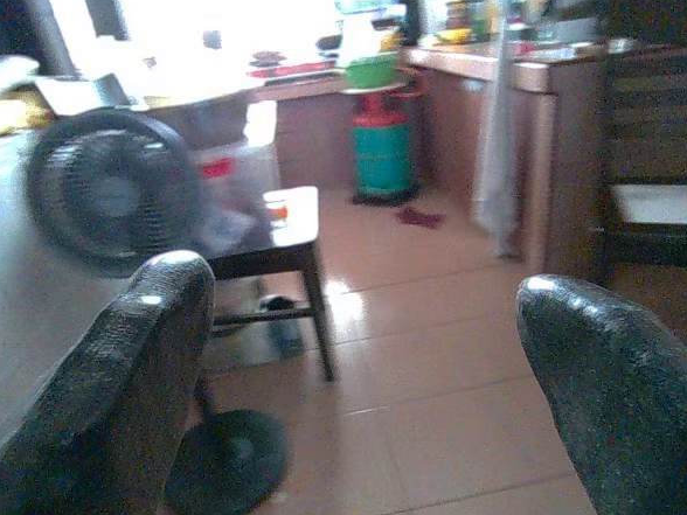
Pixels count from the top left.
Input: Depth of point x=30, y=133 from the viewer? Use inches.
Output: ~32.7 in
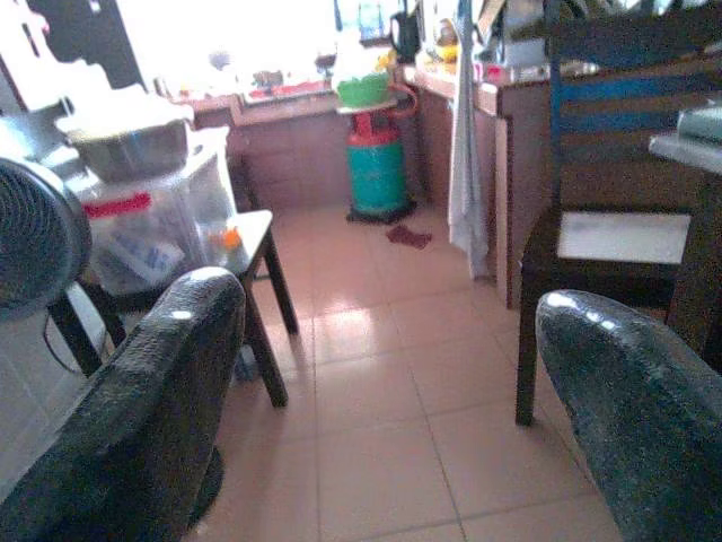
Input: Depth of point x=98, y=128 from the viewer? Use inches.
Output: ~35.8 in
